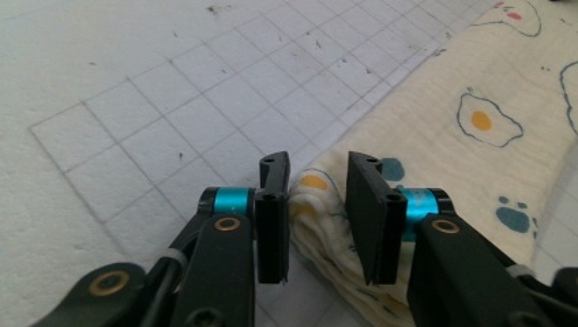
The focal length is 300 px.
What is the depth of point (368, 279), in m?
0.074
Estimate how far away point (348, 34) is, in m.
0.168
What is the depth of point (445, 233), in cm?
6.4
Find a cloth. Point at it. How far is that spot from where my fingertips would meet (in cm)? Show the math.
Where the fingertips would meet: pixel (314, 183), depth ≈ 11.4 cm
Cloth: pixel (468, 132), depth ≈ 11.6 cm
Ahead = object depth − fingertip depth = 11.6 − 11.4 = 0.2 cm
Right of the fingertips ≈ 6.1 cm
Down from the fingertips ≈ -2.0 cm
Total distance = √(ahead² + right² + down²) = √(0.2² + 6.1² + (-2.0)²) = 6.4 cm
